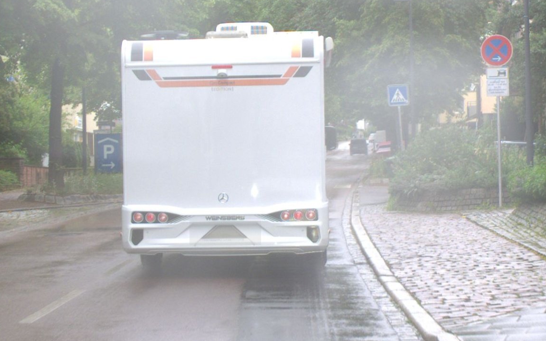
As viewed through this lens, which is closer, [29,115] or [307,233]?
[307,233]

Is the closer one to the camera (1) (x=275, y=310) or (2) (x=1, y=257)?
(1) (x=275, y=310)

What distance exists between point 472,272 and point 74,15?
25373mm

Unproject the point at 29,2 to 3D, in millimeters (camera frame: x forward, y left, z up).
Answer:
(39738, 5938, 4074)

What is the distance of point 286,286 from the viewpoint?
17161 mm

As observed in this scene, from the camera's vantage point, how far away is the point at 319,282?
17093 millimetres

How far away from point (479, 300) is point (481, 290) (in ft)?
1.79

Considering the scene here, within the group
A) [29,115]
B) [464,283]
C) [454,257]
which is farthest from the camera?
[29,115]

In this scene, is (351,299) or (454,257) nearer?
(351,299)

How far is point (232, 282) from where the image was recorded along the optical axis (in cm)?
1672

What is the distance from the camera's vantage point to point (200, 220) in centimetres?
1723

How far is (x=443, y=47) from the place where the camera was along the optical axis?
192ft

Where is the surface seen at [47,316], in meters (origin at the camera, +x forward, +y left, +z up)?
(13.59, 1.88, -1.21)

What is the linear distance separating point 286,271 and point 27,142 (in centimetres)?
3829

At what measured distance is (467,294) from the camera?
48.3 ft

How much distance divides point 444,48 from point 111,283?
43.1 metres

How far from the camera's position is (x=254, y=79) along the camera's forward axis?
17264 mm

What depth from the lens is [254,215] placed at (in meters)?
17.3

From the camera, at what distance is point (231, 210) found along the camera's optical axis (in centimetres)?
1722

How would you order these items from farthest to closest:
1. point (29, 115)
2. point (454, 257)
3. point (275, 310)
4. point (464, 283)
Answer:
point (29, 115) → point (454, 257) → point (275, 310) → point (464, 283)

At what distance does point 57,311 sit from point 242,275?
3500mm

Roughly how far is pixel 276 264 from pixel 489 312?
14.1ft

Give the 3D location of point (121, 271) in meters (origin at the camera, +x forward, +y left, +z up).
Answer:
(17.88, 1.65, -1.10)
